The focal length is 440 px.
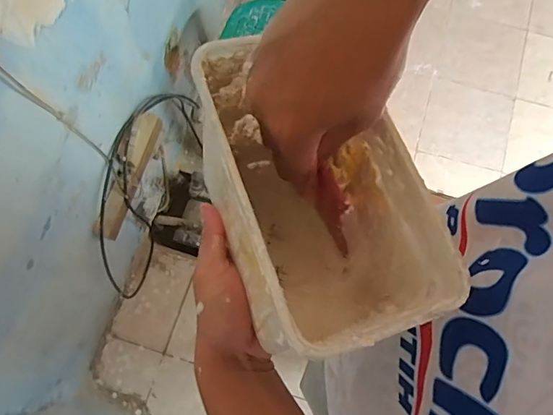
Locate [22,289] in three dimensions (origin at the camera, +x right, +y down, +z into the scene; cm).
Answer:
(-52.1, 16.9, 90.9)

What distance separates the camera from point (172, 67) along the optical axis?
133.8 cm

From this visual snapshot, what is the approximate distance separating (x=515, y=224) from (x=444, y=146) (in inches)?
57.65

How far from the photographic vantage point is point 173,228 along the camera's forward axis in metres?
1.52

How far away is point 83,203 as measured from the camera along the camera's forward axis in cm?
107.0

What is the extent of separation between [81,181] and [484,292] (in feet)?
3.18

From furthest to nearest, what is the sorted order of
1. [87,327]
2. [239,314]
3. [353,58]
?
[87,327], [239,314], [353,58]

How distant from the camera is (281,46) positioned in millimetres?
235

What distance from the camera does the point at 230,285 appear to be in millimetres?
328

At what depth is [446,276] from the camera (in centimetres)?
25.2

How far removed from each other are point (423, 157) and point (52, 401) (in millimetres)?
1412

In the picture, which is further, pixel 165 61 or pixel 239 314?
pixel 165 61

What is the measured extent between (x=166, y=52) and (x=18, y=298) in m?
0.78

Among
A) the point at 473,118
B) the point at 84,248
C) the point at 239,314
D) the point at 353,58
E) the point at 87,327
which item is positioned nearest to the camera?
the point at 353,58

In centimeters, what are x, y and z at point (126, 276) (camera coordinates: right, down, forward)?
(-48.8, 22.5, 144.2)

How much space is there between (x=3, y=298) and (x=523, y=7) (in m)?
1.94

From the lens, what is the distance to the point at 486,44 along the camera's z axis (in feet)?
5.45

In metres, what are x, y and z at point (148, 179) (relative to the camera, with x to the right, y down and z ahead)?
(-0.401, -0.087, 1.388)

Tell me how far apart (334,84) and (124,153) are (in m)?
1.00

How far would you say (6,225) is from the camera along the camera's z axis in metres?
0.81

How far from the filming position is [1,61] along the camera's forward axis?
682 millimetres

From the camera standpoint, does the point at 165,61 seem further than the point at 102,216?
Yes
